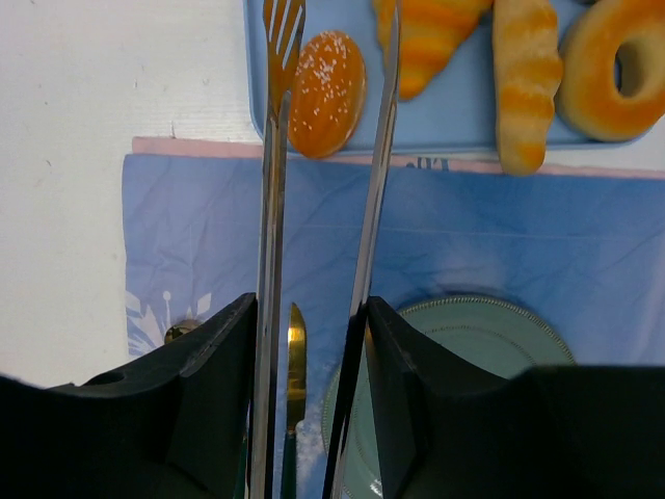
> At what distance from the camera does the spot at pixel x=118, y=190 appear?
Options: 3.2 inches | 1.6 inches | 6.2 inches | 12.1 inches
12.1 inches
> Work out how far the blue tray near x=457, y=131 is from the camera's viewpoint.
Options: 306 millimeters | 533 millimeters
306 millimeters
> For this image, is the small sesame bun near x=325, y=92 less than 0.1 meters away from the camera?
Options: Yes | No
No
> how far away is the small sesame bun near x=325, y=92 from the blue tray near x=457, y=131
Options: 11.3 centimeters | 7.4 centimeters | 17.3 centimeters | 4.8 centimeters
11.3 centimeters
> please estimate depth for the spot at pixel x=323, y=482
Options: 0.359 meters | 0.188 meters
0.359 meters
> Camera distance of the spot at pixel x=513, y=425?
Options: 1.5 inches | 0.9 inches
1.5 inches
